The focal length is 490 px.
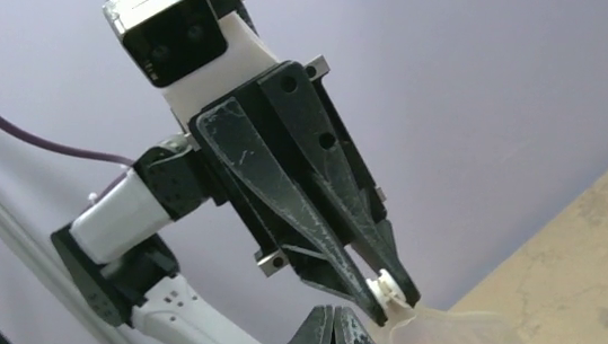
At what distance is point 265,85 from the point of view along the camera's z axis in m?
0.23

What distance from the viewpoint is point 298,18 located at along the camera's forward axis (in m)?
0.79

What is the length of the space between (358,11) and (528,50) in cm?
28.3

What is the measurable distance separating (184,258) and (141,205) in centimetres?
40.0

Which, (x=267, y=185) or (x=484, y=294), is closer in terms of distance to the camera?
(x=267, y=185)

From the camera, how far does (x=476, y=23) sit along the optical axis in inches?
30.64

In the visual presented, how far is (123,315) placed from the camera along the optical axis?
53.3 centimetres

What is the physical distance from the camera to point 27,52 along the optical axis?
794 mm

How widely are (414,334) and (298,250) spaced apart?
0.226ft

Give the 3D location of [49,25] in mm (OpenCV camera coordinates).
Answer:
(-391, -225, 790)

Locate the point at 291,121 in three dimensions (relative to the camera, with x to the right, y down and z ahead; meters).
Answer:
(-0.005, -0.023, 0.227)

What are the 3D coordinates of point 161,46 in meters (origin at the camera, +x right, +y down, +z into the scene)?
(-0.063, -0.055, 0.225)

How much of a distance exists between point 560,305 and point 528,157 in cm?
29.6

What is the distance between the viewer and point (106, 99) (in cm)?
79.2

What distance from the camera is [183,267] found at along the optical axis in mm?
819

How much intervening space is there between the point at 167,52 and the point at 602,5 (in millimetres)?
798

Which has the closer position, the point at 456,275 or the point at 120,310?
the point at 120,310

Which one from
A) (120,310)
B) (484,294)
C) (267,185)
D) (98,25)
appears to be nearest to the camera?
(267,185)

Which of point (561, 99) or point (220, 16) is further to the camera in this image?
point (561, 99)

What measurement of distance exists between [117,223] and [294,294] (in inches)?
15.88

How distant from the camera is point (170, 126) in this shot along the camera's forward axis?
78.8 cm

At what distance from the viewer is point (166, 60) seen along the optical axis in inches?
9.07

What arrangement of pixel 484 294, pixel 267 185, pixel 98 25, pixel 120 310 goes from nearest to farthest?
pixel 267 185 → pixel 120 310 → pixel 484 294 → pixel 98 25
